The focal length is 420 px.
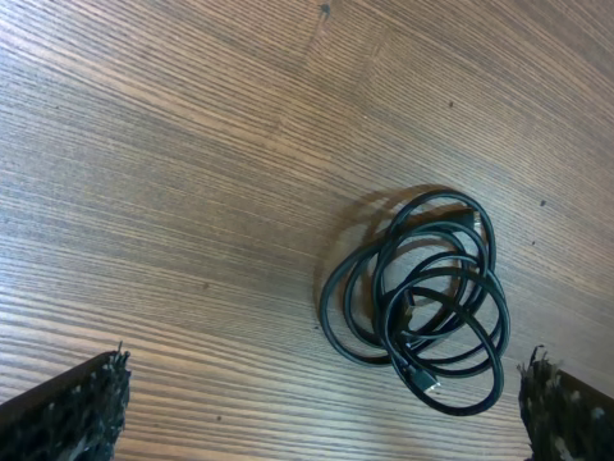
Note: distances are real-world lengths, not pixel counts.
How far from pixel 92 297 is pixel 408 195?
209 millimetres

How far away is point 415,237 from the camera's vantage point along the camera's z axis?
296 mm

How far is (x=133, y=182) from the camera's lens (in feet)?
0.77

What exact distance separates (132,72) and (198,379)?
0.20 meters

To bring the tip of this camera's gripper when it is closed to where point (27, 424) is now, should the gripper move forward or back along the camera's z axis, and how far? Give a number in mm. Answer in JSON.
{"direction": "back", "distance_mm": 28}

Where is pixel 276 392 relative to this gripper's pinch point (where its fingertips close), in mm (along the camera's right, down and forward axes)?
(-27, 87, 216)

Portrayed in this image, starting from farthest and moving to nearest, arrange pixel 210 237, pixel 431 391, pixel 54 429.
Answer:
pixel 431 391
pixel 210 237
pixel 54 429

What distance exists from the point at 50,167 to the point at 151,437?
0.20 m

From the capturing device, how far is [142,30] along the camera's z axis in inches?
8.33

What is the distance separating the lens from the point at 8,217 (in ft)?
0.74

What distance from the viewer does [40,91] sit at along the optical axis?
21.0 cm

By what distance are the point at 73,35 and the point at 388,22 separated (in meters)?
0.17

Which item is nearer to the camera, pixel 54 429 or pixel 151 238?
pixel 54 429

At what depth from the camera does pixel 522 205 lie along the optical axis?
0.31m

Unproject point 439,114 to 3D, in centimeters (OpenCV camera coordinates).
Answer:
(8.7, -7.6, 26.9)

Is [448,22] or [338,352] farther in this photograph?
[338,352]

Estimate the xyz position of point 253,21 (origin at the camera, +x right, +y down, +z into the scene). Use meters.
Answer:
(-0.028, -0.112, 0.223)

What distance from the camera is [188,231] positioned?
252mm

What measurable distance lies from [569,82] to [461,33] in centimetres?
10.0

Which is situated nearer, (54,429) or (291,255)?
(54,429)

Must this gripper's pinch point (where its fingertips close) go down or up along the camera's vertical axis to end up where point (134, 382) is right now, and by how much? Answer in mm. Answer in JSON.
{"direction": "down", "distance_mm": 66}

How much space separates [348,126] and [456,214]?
108 millimetres

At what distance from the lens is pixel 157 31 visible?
8.40 inches

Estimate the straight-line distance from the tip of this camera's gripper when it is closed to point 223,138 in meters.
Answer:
0.18

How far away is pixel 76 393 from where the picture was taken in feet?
0.26

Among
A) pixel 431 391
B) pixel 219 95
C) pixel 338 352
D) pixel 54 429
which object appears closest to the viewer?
pixel 54 429

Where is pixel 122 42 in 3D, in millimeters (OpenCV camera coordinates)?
(-92, -93, 211)
